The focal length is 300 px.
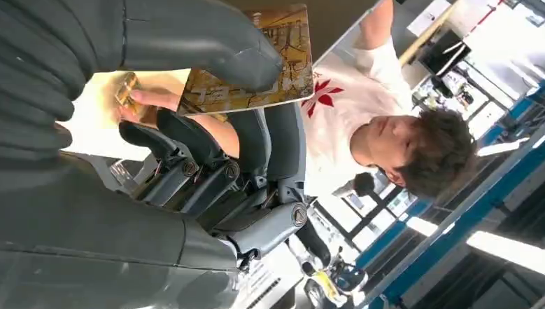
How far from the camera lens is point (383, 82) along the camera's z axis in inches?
33.95

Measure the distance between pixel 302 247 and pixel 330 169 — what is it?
1117mm

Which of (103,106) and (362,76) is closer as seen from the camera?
(103,106)

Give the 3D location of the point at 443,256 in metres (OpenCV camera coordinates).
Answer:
(2.169, 1.286, 3.759)

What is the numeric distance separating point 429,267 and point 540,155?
1851 mm

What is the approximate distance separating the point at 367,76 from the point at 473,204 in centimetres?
367.2

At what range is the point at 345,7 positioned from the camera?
34.1 cm

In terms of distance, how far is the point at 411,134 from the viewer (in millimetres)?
736

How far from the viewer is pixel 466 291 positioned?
2.968 m

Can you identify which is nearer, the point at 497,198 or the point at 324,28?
the point at 324,28

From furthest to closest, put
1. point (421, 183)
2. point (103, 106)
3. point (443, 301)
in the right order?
point (443, 301) → point (421, 183) → point (103, 106)

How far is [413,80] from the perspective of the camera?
293.6 centimetres

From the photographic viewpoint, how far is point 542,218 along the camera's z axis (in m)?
2.815

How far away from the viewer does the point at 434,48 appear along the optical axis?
281.8 centimetres

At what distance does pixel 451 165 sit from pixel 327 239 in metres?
1.420

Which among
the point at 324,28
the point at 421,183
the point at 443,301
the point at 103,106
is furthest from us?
the point at 443,301

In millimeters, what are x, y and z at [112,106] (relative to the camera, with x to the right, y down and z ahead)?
(-274, -83, 524)

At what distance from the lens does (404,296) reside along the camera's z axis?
3.810m

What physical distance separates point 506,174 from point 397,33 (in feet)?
7.896

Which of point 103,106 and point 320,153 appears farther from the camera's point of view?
point 320,153

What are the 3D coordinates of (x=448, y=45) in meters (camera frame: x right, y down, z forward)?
(1.635, -1.007, 2.747)

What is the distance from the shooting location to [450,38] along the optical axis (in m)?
2.728

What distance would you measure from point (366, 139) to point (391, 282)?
12.034ft
